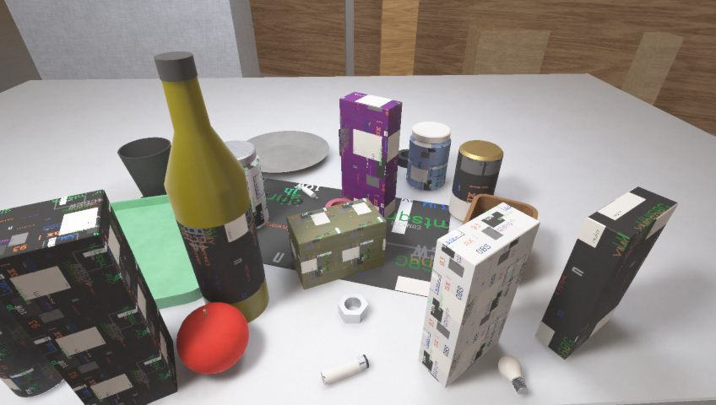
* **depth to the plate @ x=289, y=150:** 81.8cm
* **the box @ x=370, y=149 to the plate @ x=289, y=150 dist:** 31.5cm
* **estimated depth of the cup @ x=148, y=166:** 61.8cm
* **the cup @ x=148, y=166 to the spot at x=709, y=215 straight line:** 95.3cm
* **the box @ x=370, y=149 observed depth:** 55.6cm
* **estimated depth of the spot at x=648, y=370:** 39.8cm
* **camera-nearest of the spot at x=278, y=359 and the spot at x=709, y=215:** the spot at x=278, y=359
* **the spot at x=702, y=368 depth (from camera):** 40.1cm
